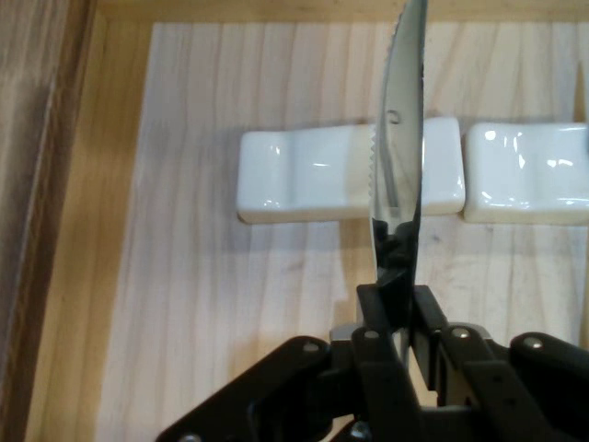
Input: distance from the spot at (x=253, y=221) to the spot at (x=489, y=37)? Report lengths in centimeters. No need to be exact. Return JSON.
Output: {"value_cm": 15}
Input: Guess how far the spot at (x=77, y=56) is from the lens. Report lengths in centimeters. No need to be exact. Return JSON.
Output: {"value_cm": 20}
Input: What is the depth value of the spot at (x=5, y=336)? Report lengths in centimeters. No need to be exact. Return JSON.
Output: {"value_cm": 17}
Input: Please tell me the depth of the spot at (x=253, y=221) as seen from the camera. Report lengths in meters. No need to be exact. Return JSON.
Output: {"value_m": 0.27}
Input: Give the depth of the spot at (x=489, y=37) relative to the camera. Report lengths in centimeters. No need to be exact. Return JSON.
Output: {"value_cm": 28}
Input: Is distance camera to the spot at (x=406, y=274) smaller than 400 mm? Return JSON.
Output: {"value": true}
